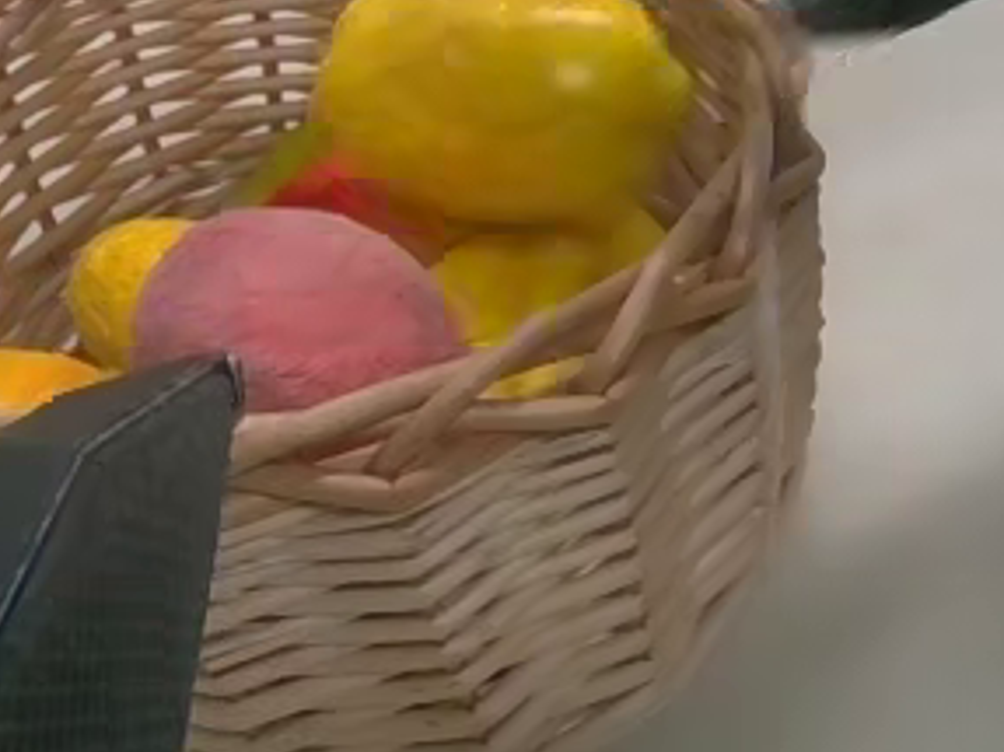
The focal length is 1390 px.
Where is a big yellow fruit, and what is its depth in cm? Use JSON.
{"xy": [498, 96], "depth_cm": 28.6}
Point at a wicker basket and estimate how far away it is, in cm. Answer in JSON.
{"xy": [467, 585], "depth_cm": 20.9}
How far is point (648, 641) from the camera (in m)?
0.233
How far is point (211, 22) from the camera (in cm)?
34.6
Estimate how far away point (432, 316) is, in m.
0.236
